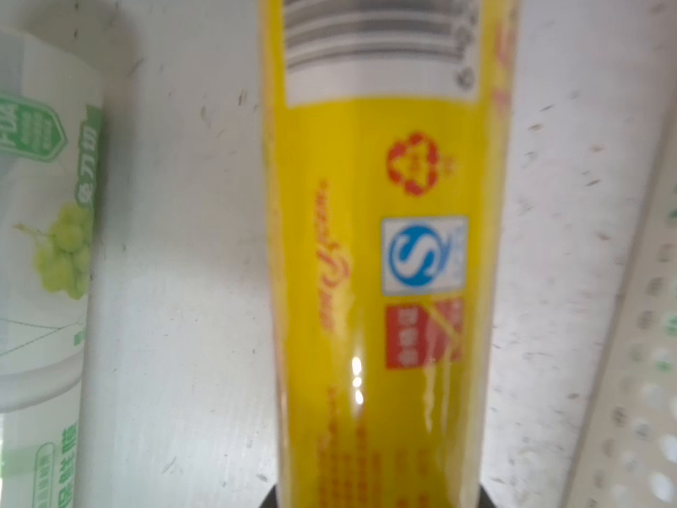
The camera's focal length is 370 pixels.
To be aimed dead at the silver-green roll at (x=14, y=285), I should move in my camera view up.
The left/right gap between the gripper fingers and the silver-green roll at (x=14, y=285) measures 12.3 cm left.
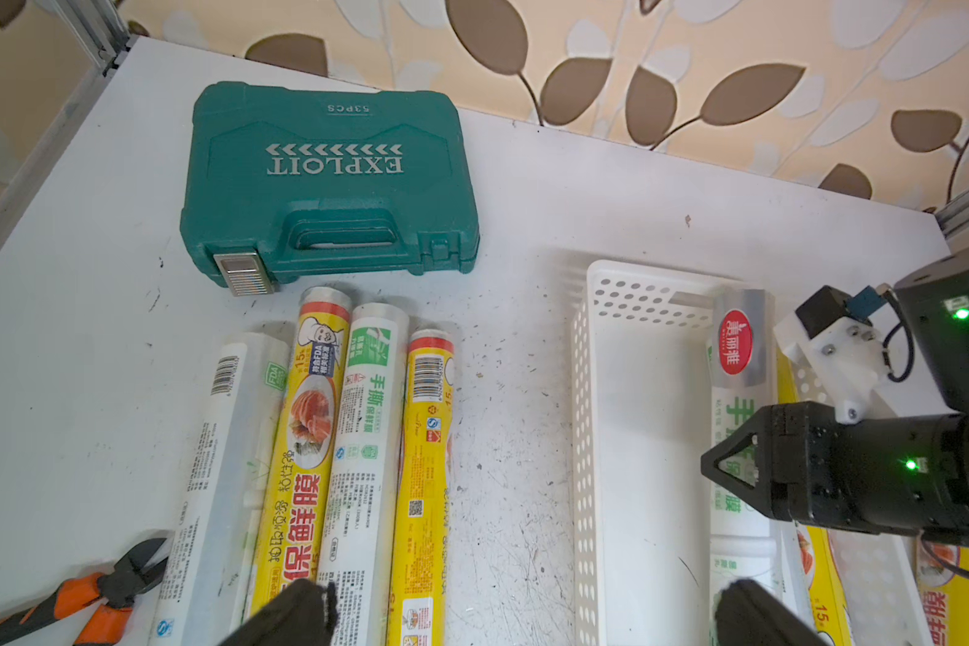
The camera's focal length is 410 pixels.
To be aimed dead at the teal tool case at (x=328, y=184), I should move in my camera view up.
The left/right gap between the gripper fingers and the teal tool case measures 17.7 cm left.
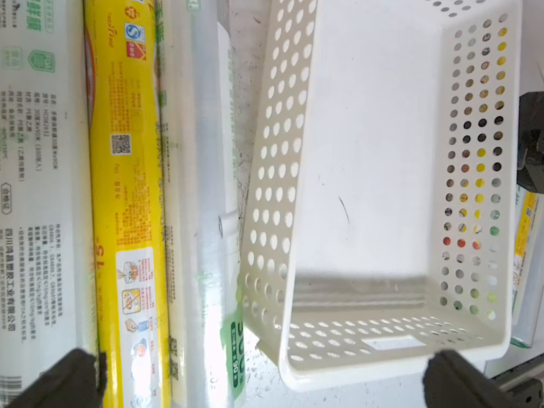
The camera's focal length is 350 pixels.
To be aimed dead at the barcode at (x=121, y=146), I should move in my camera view up.
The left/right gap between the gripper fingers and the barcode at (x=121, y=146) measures 8.0 cm left.
